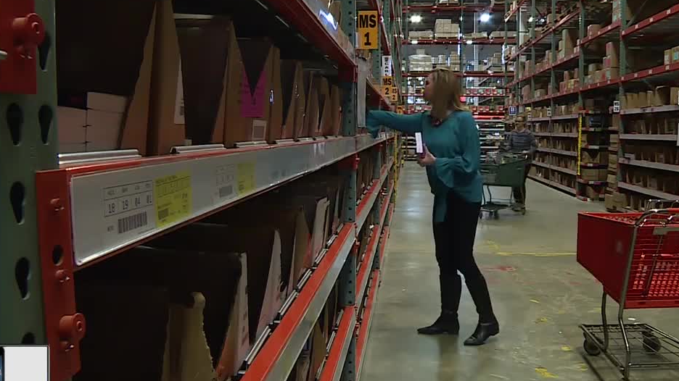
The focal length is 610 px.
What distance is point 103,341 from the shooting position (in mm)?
820

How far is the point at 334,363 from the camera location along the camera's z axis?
2151 millimetres

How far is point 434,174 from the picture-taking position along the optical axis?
11.2ft

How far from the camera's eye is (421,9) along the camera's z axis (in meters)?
18.5

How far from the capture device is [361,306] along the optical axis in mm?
3535

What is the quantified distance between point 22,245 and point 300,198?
149 centimetres

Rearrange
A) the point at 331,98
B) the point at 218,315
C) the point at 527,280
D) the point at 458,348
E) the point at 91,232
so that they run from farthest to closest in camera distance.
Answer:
the point at 527,280
the point at 458,348
the point at 331,98
the point at 218,315
the point at 91,232

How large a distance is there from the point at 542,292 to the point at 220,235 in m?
3.84

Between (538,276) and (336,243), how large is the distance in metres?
3.40

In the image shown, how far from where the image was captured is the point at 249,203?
1752 millimetres

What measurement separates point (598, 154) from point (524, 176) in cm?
287

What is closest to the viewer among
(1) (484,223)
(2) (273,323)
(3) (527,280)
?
(2) (273,323)

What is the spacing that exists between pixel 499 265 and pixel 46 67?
215 inches

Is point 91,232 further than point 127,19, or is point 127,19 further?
point 127,19

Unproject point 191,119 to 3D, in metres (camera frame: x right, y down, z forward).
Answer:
(-0.24, -0.11, 0.99)

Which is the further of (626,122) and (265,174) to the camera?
(626,122)

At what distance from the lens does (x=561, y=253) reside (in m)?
6.05

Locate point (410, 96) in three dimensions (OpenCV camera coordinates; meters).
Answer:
(2.26, -2.97, 19.15)

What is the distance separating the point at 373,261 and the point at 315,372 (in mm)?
2367

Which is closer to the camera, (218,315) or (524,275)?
(218,315)

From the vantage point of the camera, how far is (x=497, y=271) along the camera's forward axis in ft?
17.4

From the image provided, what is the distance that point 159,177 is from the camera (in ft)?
2.08

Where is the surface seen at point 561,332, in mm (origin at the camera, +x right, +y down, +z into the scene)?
(1383, 887, 3743)
